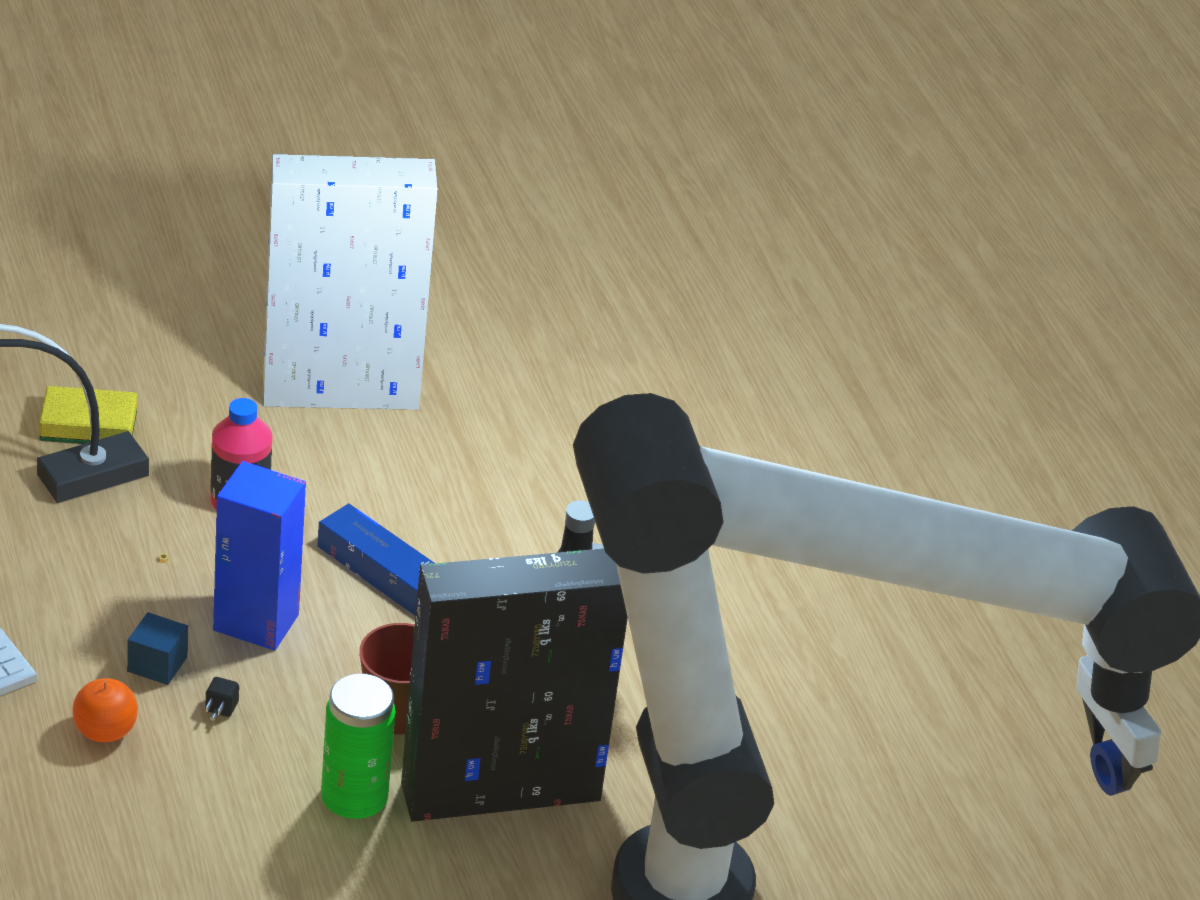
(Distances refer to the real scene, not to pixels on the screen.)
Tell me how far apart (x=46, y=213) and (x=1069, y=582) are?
1516mm

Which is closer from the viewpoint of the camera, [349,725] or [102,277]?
[349,725]

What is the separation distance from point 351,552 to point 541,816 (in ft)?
1.319

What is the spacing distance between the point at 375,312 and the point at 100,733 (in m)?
0.629

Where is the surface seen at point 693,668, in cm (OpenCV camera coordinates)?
(8.3, 19.4, 272.4)

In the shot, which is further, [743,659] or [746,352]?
[746,352]

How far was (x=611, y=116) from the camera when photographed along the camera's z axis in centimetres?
401.8

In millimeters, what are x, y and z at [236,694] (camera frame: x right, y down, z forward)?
(-369, 248, 3106)

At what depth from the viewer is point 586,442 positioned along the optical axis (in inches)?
103.14

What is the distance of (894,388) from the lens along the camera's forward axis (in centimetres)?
363.7

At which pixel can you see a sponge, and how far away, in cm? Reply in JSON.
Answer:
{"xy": [73, 414], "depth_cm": 340.3}

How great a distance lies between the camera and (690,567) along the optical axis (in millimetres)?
2647

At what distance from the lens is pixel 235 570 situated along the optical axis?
3.138 meters

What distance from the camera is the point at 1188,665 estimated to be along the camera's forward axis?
10.882 feet

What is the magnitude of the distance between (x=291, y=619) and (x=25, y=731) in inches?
12.18

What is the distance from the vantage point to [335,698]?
9.658ft

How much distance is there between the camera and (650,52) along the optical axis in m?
4.147

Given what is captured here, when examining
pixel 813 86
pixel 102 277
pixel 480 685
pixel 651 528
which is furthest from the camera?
pixel 813 86
